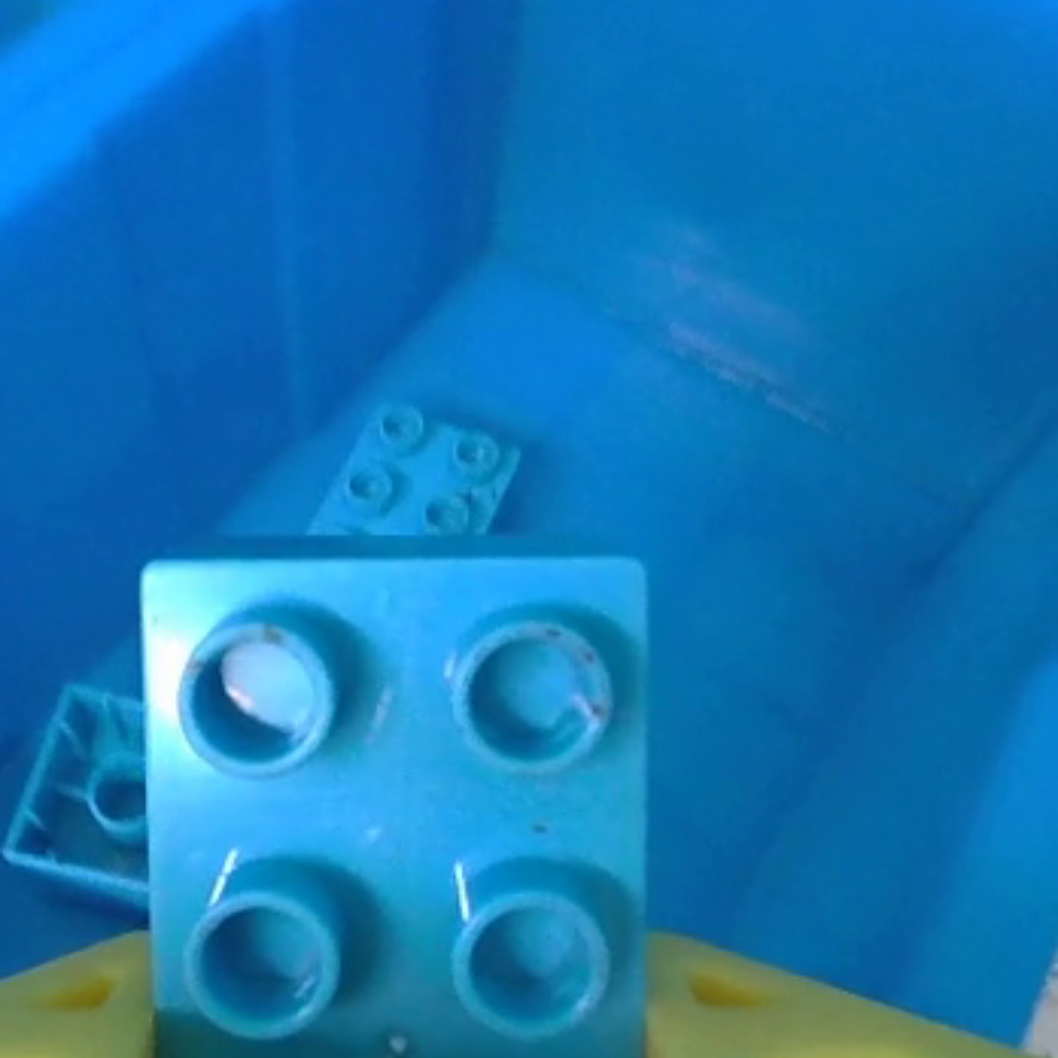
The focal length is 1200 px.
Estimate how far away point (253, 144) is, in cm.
19.0
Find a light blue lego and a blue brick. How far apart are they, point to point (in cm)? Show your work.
Light blue lego: at (399, 728), depth ~ 7.4 cm
Blue brick: at (77, 834), depth ~ 20.0 cm
Difference across the image ~ 6.4 cm
Depth difference = 20.0 - 7.4 = 12.6 cm
Total distance = sqrt(difference across the image**2 + depth difference**2) = sqrt(6.4**2 + 12.6**2) = 14.1 cm
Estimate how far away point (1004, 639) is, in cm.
14.8
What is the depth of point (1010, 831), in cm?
11.1
